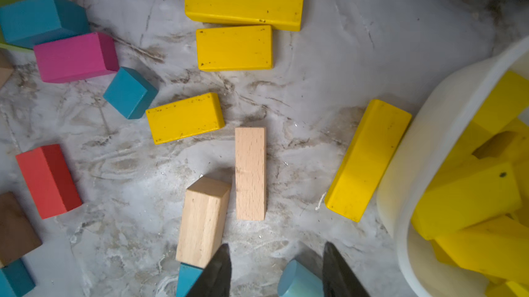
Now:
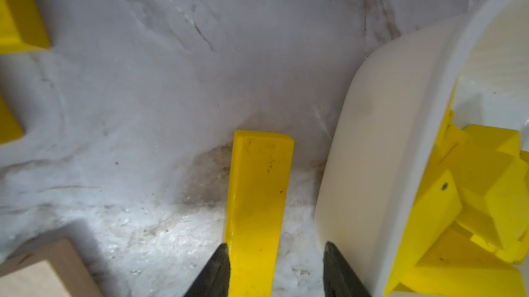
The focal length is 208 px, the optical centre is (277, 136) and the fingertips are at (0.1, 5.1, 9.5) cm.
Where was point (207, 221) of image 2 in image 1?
[333, 152]
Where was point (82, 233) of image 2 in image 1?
[272, 127]
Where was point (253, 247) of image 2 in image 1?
[360, 177]
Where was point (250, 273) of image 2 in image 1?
[353, 194]
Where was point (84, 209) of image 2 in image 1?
[278, 115]
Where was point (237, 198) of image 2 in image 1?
[360, 141]
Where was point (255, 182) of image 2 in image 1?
[377, 133]
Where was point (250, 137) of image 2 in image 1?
[384, 102]
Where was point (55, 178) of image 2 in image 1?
[274, 94]
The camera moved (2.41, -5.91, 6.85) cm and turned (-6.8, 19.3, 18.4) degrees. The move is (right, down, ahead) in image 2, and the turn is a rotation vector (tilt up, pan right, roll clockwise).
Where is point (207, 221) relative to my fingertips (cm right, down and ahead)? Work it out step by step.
In image 1: (333, 152)
Lens distortion: small
Corrected for the turn = (333, 152) rotated by (6.8, -19.3, -18.4) degrees = (261, 120)
Disparity in y = 120 - 221 = -101 px
Pixels from centre = 120 - 136 = -16 px
Depth = (focal length × move down - pixels from centre × move ahead) / disparity = (208 × (-5.91) - (-16) × 6.85) / (-101) = (-1229.28 - (-109.6)) / (-101) = -1119.68 / (-101) = 11.1 cm
Right of the camera ≈ -3.7 cm
Down from the camera ≈ 4.2 cm
Offset = (right, down, depth) - fingertips = (-3.7, 4.2, 11.1) - (0.1, 5.1, 9.5) = (-3.8, -0.9, 1.6) cm
Between the fingers? no
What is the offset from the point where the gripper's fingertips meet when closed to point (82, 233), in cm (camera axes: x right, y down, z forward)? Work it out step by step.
In image 1: (272, 127)
Lens distortion: small
Corrected for the turn = (272, 127) rotated by (6.8, -19.3, -18.4) degrees = (192, 115)
Disparity in y = 115 - 233 = -118 px
Pixels from centre = 115 - 136 = -21 px
Depth = (focal length × move down - pixels from centre × move ahead) / disparity = (208 × (-5.91) - (-21) × 6.85) / (-118) = (-1229.28 - (-143.85)) / (-118) = -1085.43 / (-118) = 9.2 cm
Right of the camera ≈ -8.7 cm
Down from the camera ≈ 4.0 cm
Offset = (right, down, depth) - fingertips = (-8.7, 4.0, 9.2) - (0.1, 5.1, 9.5) = (-8.8, -1.1, -0.3) cm
Between the fingers? no
